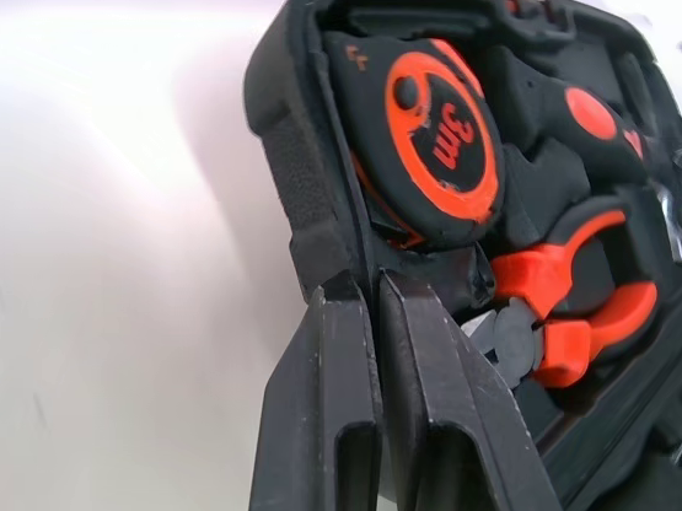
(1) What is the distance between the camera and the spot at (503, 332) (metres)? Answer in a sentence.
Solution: In this image, the depth of the spot at (503, 332) is roughly 0.127 meters.
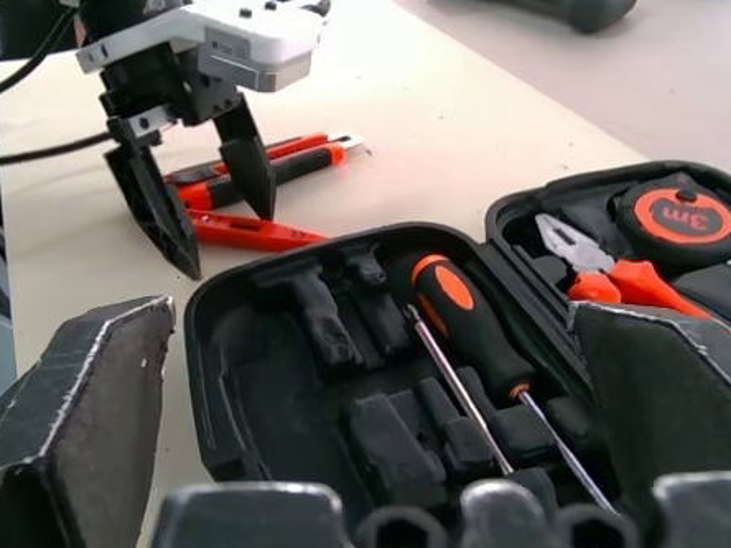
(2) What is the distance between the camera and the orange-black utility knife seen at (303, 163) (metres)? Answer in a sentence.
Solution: In this image, the depth of the orange-black utility knife seen at (303, 163) is roughly 0.414 meters.
